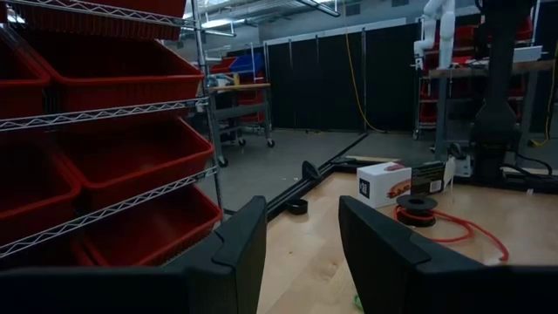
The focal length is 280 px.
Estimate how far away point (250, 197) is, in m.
2.49
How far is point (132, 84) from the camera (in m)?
0.98
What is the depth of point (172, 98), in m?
1.14
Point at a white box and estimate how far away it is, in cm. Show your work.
Position in the image: (384, 183)
Edge pixels: (357, 184), (411, 184)
Apparent span = 411 − 357 = 54 px
True span ≈ 10.7 cm
Distance = focal length × true span / apparent span = 280 × 10.7 / 54 = 55.5 cm
